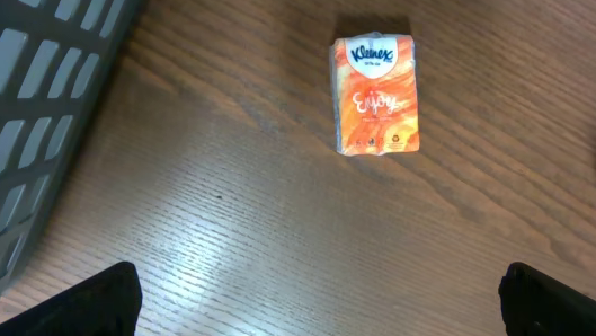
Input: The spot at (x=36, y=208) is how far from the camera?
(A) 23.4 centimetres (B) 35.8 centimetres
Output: (A) 23.4 centimetres
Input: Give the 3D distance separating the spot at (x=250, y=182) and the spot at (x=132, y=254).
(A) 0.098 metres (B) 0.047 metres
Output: (A) 0.098 metres
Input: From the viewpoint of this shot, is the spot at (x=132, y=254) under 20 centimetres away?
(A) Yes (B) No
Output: (B) No
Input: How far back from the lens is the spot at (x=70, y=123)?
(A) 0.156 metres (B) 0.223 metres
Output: (B) 0.223 metres
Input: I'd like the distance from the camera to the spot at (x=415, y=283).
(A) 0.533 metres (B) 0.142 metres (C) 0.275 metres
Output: (C) 0.275 metres
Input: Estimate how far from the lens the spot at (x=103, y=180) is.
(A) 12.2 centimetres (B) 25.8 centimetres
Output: (B) 25.8 centimetres
